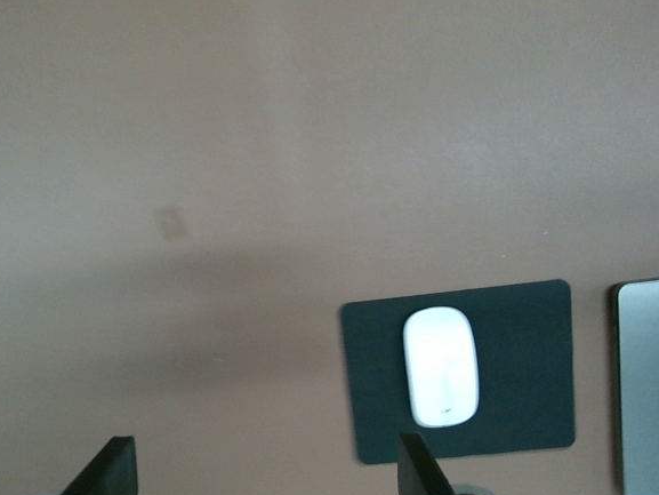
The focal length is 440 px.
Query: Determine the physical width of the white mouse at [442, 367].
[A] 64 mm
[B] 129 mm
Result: A
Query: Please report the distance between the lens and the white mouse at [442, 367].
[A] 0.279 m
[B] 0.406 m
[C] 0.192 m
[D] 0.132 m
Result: B
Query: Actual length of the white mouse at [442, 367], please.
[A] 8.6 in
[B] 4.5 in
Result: B
